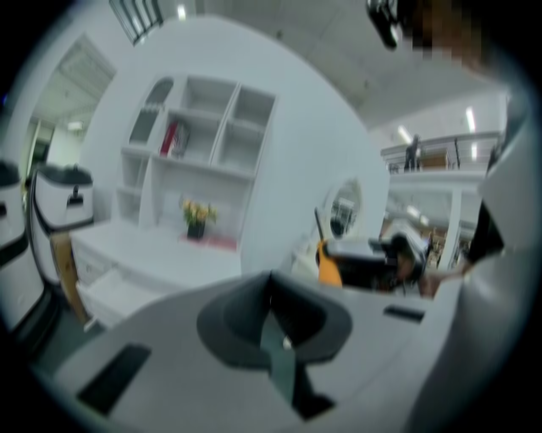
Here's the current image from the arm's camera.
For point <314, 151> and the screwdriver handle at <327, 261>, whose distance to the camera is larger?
Point <314, 151>.

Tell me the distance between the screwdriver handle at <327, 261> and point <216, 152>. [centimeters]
84.8 cm.

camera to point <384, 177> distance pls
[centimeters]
146.7 cm.

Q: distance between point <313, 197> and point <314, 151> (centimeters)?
44.0 cm.

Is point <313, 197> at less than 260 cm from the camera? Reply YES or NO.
YES.

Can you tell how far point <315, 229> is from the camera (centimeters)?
122.0 cm.

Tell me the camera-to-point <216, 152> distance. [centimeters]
73.2 cm.

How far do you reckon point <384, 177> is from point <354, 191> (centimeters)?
79.6 cm.

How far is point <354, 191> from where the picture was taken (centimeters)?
130.1 cm.

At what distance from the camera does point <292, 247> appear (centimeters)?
120.7 cm.

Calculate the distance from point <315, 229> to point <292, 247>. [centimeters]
28.8 cm.

